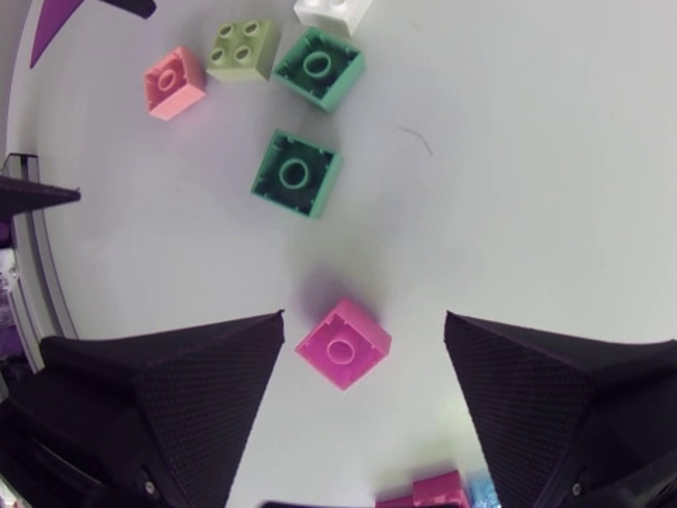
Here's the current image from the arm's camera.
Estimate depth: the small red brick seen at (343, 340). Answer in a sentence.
The range from the camera to the small red brick seen at (343, 340) is 14.2 centimetres.
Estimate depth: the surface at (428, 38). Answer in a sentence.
The range from the camera to the surface at (428, 38) is 13.7 centimetres.
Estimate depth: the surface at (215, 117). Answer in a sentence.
The range from the camera to the surface at (215, 117) is 16.3 centimetres.
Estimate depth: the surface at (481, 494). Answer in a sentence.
The range from the camera to the surface at (481, 494) is 15.1 centimetres.
